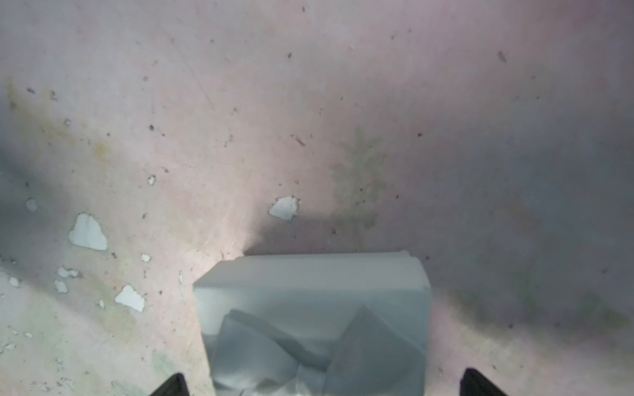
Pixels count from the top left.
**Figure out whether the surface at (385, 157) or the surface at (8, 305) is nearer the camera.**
surface at (385, 157)

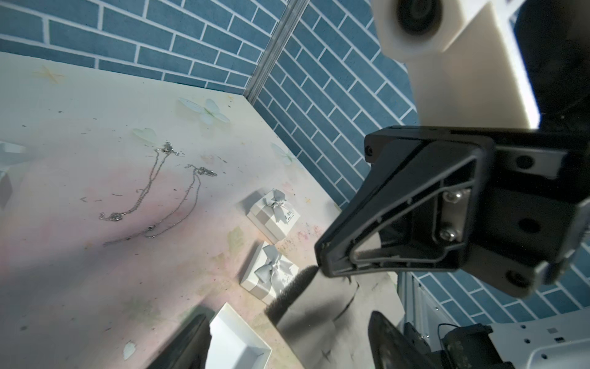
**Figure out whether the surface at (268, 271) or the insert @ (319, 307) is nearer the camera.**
insert @ (319, 307)

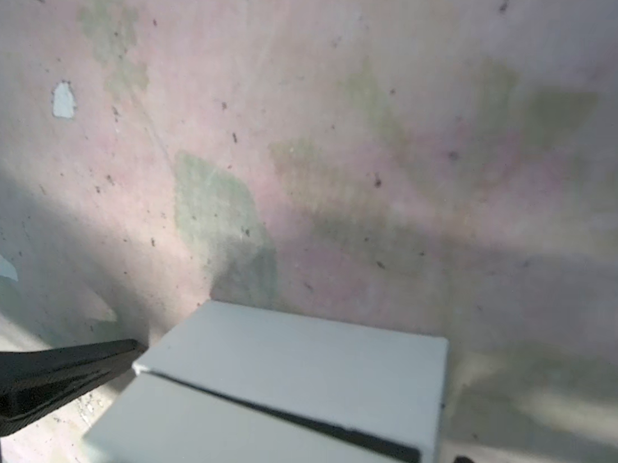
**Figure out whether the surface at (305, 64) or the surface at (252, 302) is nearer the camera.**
surface at (305, 64)

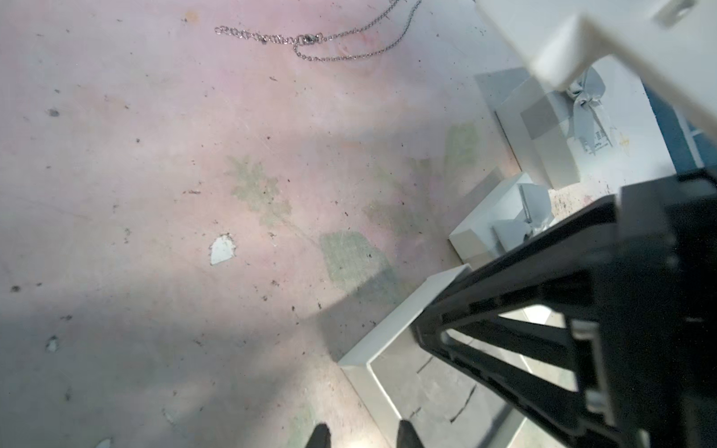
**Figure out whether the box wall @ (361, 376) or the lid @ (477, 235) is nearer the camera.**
box wall

